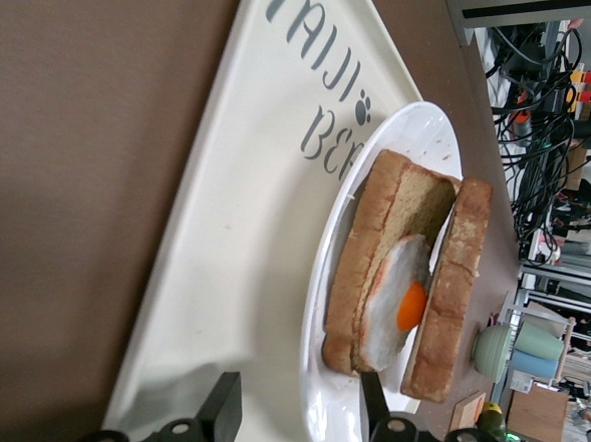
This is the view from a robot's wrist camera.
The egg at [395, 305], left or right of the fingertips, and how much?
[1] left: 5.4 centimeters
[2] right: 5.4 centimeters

2

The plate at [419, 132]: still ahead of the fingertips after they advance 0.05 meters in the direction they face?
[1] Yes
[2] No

1

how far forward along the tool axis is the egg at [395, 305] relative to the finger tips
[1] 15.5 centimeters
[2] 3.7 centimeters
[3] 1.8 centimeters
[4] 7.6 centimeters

4

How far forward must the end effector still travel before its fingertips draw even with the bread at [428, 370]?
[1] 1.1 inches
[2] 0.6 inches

1

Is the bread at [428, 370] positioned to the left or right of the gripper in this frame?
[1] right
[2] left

1

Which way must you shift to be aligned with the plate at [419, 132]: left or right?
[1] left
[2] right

2

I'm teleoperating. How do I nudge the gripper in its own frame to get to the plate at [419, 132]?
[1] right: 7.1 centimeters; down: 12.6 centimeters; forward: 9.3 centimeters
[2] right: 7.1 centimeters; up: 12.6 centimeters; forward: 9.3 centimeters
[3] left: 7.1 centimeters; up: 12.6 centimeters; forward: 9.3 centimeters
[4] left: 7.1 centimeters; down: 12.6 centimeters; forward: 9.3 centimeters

2

